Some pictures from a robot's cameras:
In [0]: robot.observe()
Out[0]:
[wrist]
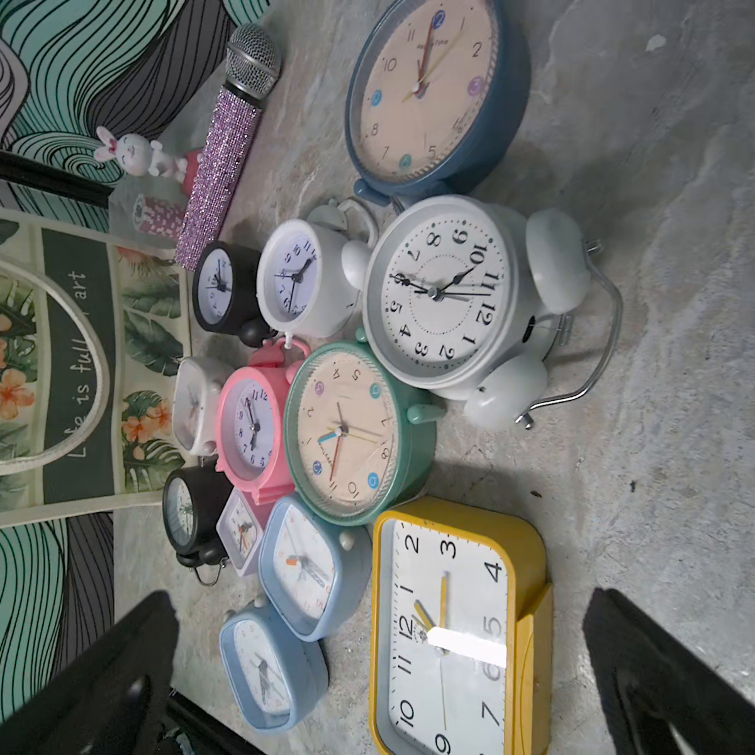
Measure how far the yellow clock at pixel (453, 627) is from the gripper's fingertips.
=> approx. 7.7 inches
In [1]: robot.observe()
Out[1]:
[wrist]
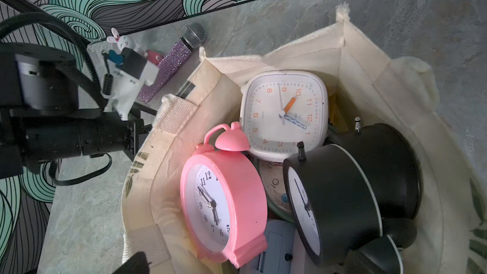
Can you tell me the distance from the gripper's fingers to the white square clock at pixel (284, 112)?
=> approx. 6.0 inches
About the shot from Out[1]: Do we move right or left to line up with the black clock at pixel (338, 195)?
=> right
